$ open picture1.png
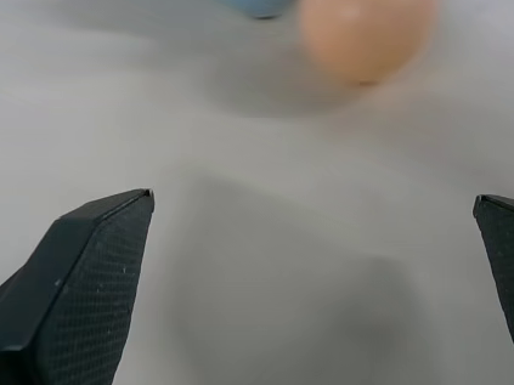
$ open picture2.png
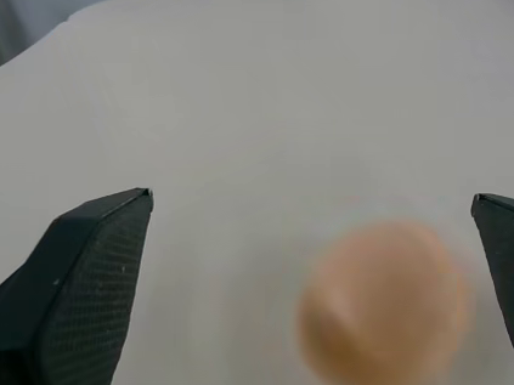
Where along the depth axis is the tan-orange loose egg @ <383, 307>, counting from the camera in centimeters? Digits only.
13.0

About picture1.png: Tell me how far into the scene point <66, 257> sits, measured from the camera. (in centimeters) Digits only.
6.8

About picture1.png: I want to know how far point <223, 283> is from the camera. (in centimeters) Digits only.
11.0

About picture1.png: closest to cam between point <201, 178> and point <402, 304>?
point <402, 304>

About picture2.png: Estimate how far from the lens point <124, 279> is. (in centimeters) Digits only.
8.7

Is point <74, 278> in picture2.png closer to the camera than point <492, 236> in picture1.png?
yes

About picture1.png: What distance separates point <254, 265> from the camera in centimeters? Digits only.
11.4

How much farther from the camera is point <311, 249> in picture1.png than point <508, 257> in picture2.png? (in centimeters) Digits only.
2.9

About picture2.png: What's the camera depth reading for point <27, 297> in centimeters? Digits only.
6.4

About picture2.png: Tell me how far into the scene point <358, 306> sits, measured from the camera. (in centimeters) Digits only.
13.1

